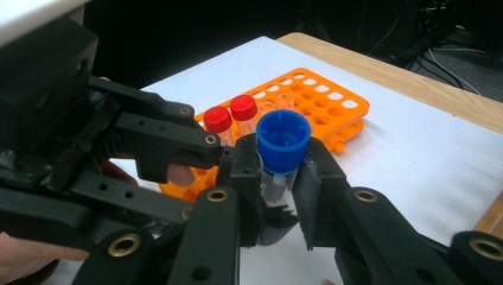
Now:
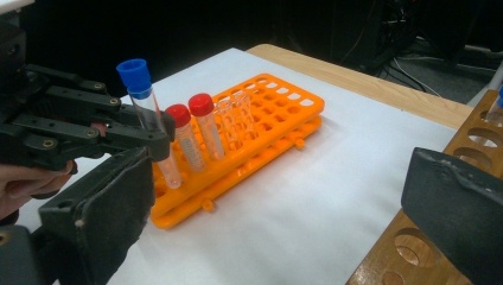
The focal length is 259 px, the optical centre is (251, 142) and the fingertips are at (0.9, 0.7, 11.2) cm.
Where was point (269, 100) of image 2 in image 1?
[308, 99]
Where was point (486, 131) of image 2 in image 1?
out of view
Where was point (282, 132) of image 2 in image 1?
[323, 136]
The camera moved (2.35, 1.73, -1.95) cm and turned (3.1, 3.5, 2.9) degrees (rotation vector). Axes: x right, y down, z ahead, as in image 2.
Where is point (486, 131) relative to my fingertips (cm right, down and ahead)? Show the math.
Same point in image 1: out of view, so can't triangulate
Estimated depth ≈ 20.1 cm
Right of the camera ≈ 18.5 cm
Down from the camera ≈ -0.8 cm
Offset = (right, down, depth) - fingertips = (18.5, -0.8, 20.1) - (0.9, 0.7, 11.2) = (17.6, -1.5, 8.9) cm
If I closed now, would that point be between the fingertips? no
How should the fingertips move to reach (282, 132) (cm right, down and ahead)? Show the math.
Same point in image 1: (323, 136)
Lens distortion: small
With the camera's turn undone = (323, 136) rotated by (-3.1, -3.5, -2.9) degrees = (306, 147)
Disparity in x = 306 - 282 = 24 px
Pixels from centre = 306 - 251 = 55 px
Depth = (focal length × move right - pixels from centre × move ahead) / disparity = (259 × 2.35 - 55 × (-1.95)) / 24 = (608.65 - (-107.25)) / 24 = 715.9 / 24 = 29.8 cm
Right of the camera = (x - centre x) × depth / focal length = (282 - 251) × 29.8 / 259 = 3.6 cm
Down from the camera = (y - centre y) × depth / focal length = (132 - 142) × 29.8 / 259 = -1.2 cm
Offset = (right, down, depth) - fingertips = (3.6, -1.2, 29.8) - (0.9, 0.7, 11.2) = (2.7, -1.9, 18.6) cm
If I closed now, would that point be between the fingertips? no
